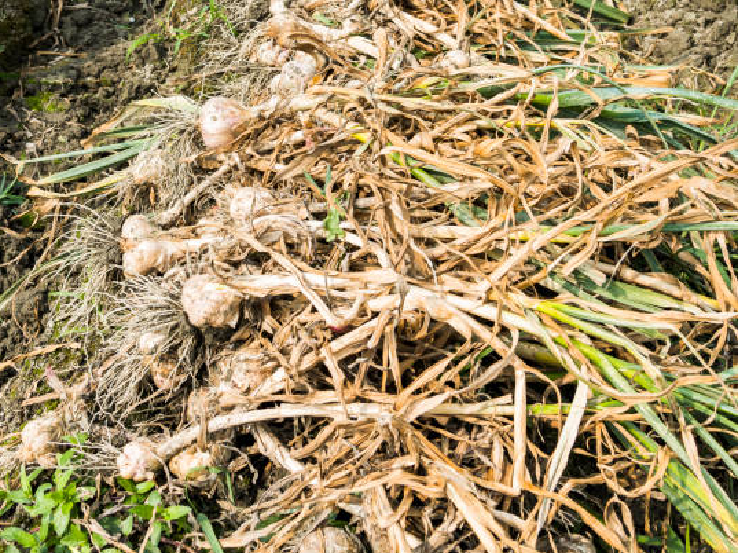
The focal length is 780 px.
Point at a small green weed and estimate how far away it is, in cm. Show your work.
Pixel: (333, 208)
Opposite edges: (326, 169), (338, 240)
Apparent span = sqrt((338 - 326)^2 + (240 - 169)^2) = 72 px
True span ≈ 6.2 cm
Depth = focal length * true span / apparent span = 780 * 6.2 / 72 = 67.2 cm
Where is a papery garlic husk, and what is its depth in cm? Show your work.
Pixel: (210, 303)
Opposite edges: (183, 288), (238, 317)
Apparent span = sqrt((238 - 183)^2 + (317 - 288)^2) = 62 px
True span ≈ 5.3 cm
Depth = focal length * true span / apparent span = 780 * 5.3 / 62 = 66.7 cm
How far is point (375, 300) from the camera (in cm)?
63.2
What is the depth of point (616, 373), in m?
0.582
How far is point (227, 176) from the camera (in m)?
0.781
